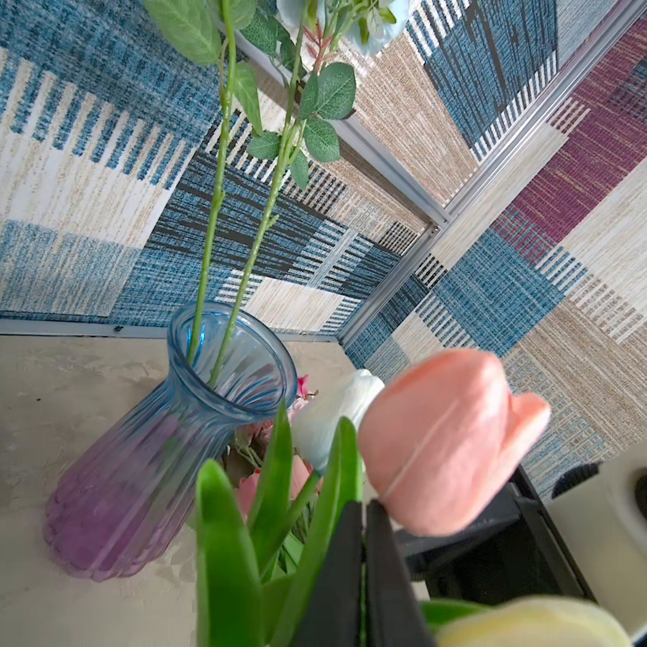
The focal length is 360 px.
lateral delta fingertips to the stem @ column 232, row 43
left by 8.1 cm

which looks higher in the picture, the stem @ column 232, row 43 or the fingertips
the stem @ column 232, row 43

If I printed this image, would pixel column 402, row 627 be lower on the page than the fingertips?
yes

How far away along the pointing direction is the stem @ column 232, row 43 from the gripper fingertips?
20.0 cm

